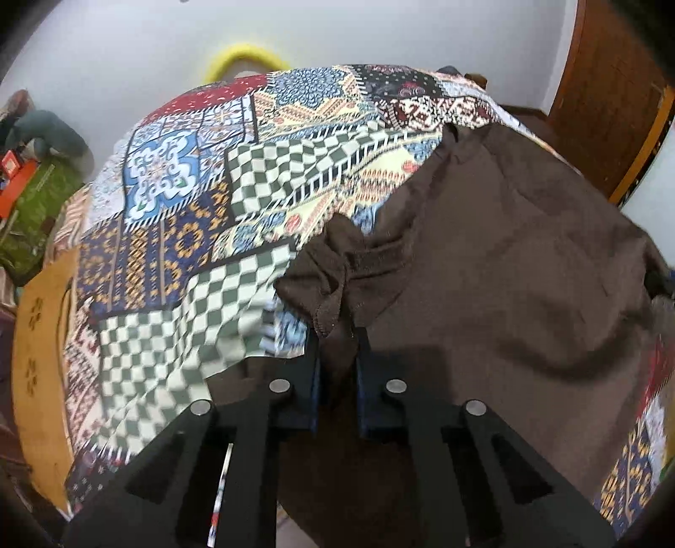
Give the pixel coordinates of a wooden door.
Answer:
(612, 93)

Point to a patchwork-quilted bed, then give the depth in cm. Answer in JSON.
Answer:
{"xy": [203, 198], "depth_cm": 25.7}

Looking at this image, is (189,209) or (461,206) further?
(189,209)

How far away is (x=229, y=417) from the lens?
0.209 ft

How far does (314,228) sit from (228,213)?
0.10 m

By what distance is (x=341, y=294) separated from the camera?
5.03 inches

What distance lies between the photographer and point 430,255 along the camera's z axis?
5.58 inches

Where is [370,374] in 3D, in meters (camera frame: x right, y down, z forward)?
(0.011, 0.035, 0.084)

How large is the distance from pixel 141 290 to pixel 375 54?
1.29m

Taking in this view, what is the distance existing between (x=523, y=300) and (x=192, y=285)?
24.8 centimetres

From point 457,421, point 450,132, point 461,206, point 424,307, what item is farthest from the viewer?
point 450,132

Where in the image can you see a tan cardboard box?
(38, 350)

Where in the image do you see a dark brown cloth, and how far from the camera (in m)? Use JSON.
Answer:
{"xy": [506, 270], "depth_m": 0.133}

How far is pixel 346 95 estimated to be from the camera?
1.093ft

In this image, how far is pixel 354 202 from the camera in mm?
200

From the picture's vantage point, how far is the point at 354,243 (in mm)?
139

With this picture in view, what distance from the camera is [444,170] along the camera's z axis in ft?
0.54

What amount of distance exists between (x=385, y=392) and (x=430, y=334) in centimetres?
6.1

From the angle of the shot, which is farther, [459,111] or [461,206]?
[459,111]

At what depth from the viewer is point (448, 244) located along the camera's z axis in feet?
0.47

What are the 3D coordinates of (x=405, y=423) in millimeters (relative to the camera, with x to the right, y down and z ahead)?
(18, 42, 61)
